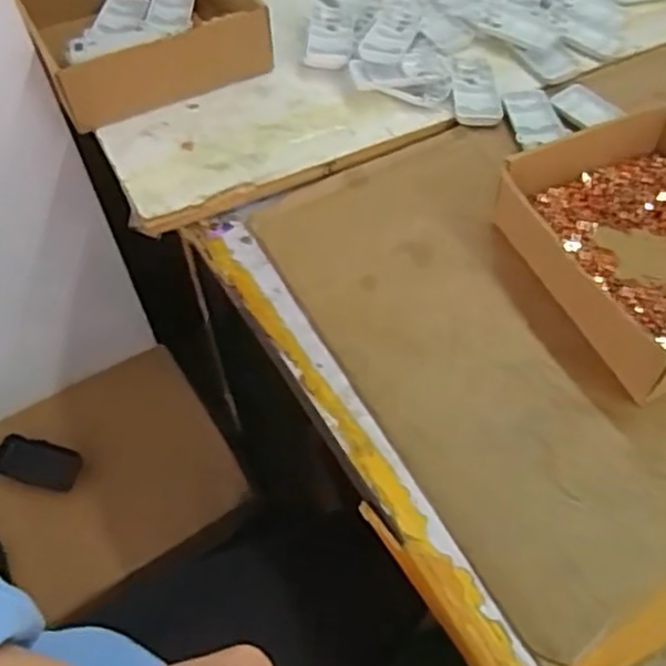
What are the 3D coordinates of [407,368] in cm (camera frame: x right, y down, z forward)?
(5.7, 2.7, 54.7)

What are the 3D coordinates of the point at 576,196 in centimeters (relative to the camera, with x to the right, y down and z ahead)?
(21.2, -11.8, 61.1)

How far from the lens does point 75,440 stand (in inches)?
37.81

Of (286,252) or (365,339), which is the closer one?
(365,339)

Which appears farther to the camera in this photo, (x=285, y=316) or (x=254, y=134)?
(x=254, y=134)

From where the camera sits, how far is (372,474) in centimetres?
50.8

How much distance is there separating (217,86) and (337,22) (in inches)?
5.73

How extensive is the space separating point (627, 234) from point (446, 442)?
25.3cm

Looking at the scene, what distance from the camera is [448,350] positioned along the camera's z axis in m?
0.551

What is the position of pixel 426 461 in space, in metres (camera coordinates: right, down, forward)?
(0.067, 0.091, 0.512)

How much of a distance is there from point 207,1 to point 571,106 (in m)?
0.405

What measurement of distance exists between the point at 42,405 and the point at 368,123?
58.5cm

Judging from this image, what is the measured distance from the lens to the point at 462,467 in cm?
50.5

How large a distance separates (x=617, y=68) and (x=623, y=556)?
0.516 m

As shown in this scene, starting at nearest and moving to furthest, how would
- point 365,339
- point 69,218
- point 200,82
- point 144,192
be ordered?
point 365,339
point 144,192
point 200,82
point 69,218

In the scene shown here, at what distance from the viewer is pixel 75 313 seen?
929mm

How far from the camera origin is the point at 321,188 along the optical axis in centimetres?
66.0

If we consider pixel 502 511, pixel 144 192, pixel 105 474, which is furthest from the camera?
pixel 105 474

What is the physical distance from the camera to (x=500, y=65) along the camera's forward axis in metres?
0.732

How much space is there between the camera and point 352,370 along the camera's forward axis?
0.556 meters

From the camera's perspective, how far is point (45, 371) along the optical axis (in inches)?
37.91

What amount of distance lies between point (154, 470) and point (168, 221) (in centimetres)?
42.7

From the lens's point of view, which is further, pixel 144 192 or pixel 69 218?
pixel 69 218
